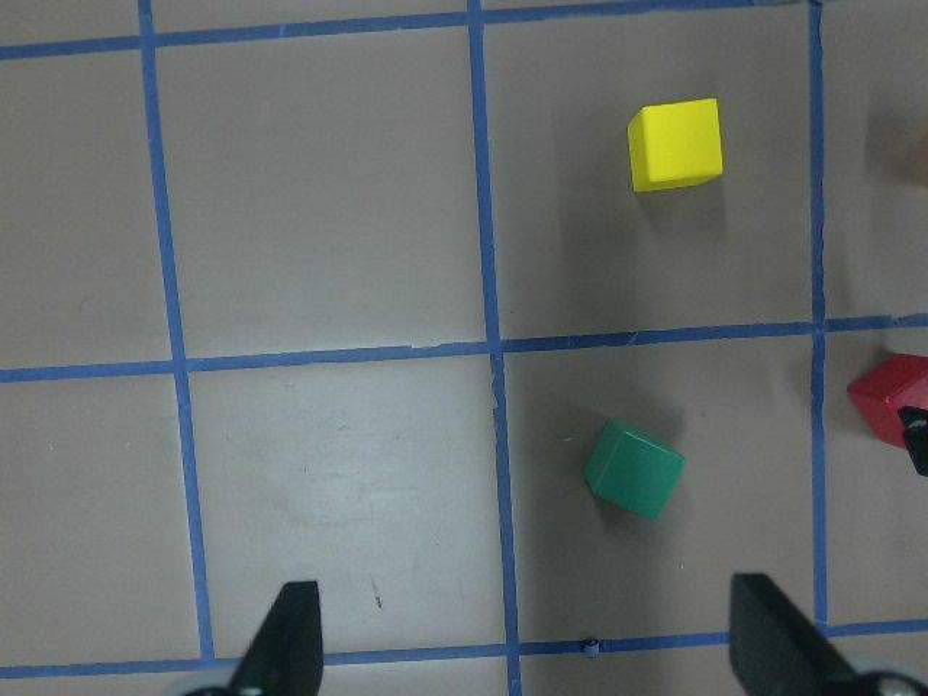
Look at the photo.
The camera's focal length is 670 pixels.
Query: State whether the block at pixel (674, 138) appears left or right of the gripper.
a) left
b) right
Result: b)
Query: Determine the axial distance between the fingertips and the block at pixel (674, 138).
a) 301 millimetres
b) 174 millimetres
Result: a)
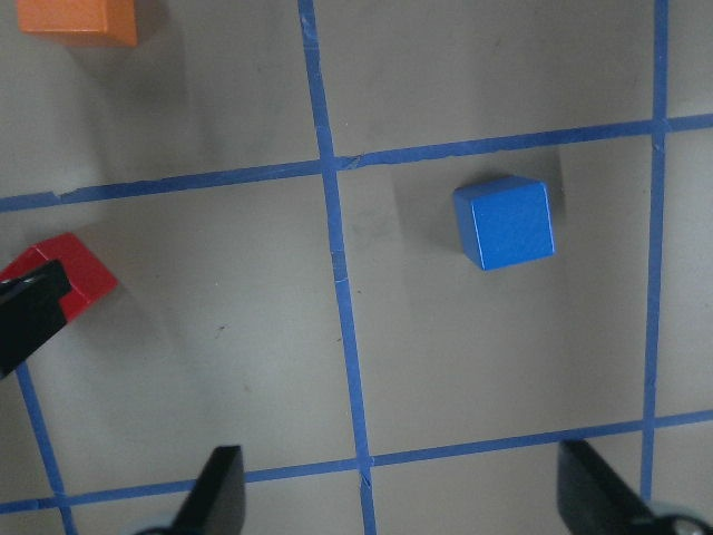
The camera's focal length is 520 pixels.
Query: State whether the block at pixel (504, 212) appears left or right of the gripper.
a) right
b) left
Result: a)
Query: Determine the axial distance between the fingertips and the block at pixel (504, 212).
a) 81 millimetres
b) 176 millimetres
c) 840 millimetres
d) 385 millimetres
Result: b)
